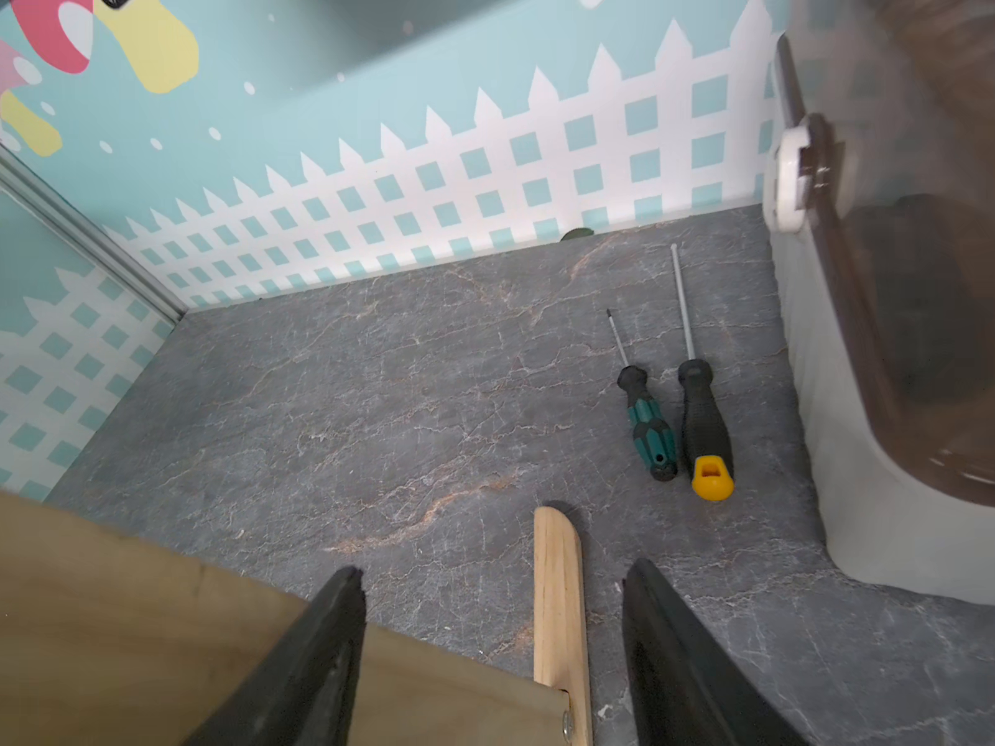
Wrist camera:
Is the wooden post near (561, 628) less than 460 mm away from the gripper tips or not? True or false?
true

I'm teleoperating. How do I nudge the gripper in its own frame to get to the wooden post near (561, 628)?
43 mm right, 157 mm down, 95 mm forward

